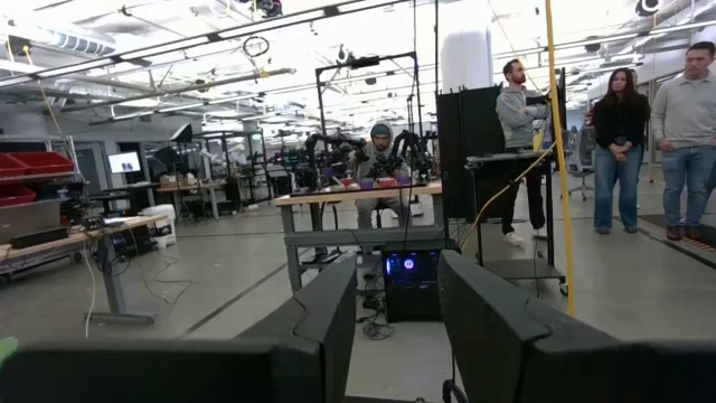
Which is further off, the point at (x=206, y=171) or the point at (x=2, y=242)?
The point at (x=206, y=171) is the more distant one.
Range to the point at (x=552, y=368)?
Roughly 0.05m from the viewpoint.
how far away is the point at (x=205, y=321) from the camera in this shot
Its depth is about 2.58m.
